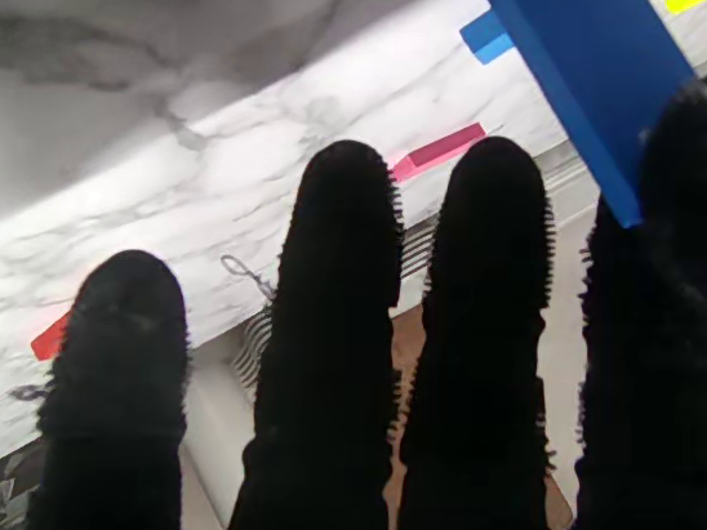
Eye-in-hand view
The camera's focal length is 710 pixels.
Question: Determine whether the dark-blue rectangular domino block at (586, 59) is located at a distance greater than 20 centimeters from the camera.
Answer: Nope

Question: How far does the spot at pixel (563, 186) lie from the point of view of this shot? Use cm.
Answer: That's 70.7 centimeters.

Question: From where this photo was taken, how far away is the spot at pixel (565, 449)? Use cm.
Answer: 65.6 centimeters, roughly.

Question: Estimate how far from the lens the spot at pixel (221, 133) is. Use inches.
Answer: It's 5.9 inches away.

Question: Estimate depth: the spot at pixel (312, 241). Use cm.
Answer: It's about 9.8 centimeters away.

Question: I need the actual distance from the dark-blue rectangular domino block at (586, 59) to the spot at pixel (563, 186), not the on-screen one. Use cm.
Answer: Just about 65.2 centimeters.

